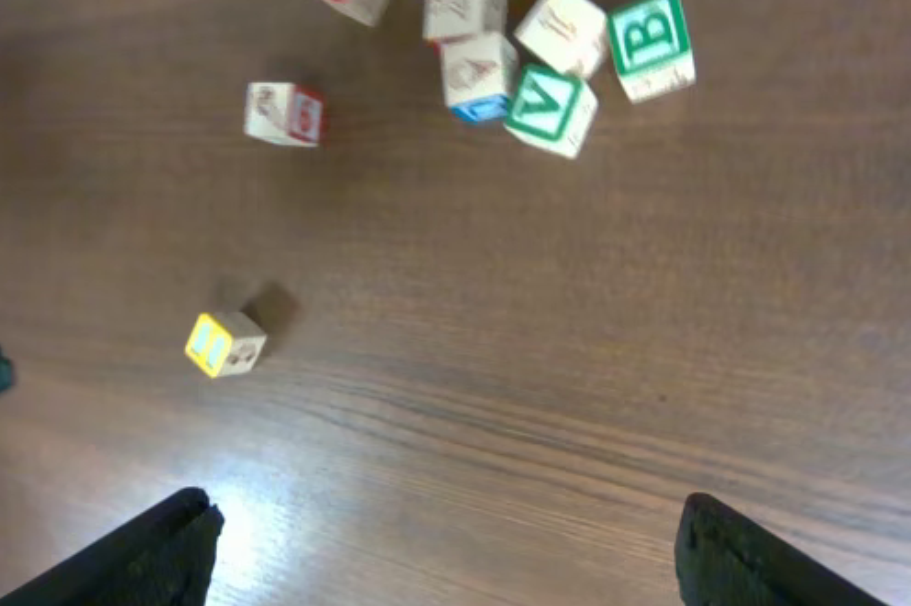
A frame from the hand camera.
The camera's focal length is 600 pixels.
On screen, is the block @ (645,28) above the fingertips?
Yes.
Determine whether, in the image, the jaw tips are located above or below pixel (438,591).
The jaw tips appear above pixel (438,591) in the image.
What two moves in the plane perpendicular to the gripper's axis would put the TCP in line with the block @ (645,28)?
Correction is 0.084 m to the right and 0.073 m up.
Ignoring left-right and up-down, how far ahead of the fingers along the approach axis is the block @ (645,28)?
Still 0.205 m.
